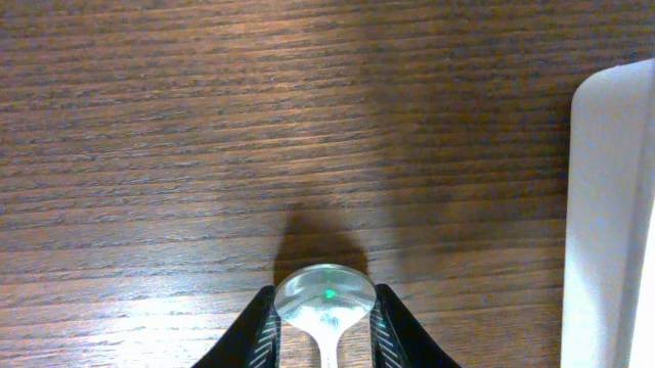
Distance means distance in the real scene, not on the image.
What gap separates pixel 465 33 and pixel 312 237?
6.5cm

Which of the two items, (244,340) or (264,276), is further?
(264,276)

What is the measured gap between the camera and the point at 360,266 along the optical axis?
98 millimetres

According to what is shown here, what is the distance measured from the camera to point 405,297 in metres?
0.103

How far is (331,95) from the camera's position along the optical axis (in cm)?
8.2

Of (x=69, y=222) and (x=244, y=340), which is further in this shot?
(x=69, y=222)

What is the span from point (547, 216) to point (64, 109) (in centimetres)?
13.2

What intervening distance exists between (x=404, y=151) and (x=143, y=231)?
0.075 metres

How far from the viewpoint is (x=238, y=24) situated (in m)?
0.076

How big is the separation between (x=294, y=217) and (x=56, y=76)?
6.7 cm

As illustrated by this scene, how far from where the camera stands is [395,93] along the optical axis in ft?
0.272

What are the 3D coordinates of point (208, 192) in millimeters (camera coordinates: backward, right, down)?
(-89, -32, 2)

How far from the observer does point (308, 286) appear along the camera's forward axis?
0.316 ft

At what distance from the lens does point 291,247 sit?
0.095 meters

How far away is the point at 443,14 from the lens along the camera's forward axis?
7.8 cm

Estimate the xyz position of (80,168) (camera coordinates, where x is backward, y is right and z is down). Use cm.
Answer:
(-8.5, -6.4, -0.4)

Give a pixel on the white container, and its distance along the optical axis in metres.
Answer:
(606, 204), 0.070 metres

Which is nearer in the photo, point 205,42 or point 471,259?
point 205,42
